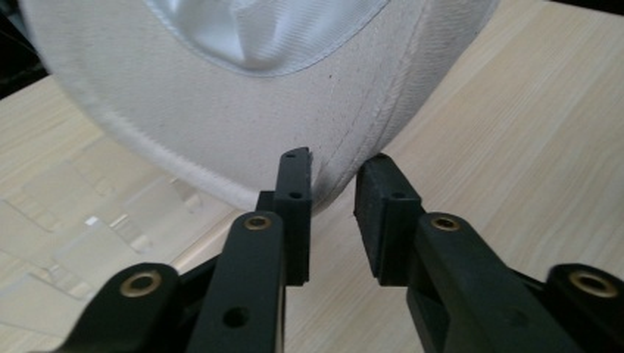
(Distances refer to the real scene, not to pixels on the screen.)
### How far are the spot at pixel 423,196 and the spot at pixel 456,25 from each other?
I'd say 15.5 cm.

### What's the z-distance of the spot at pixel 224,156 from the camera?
Roughly 17.1 cm from the viewpoint.

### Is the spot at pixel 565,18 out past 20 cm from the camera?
yep

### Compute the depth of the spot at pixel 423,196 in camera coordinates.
Looks like 22.3 cm.

